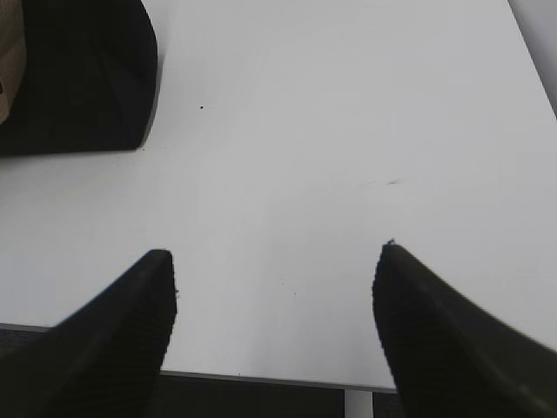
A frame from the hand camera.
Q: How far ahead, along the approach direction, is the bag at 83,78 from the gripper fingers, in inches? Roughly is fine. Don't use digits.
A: eleven inches
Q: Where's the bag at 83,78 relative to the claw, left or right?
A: left
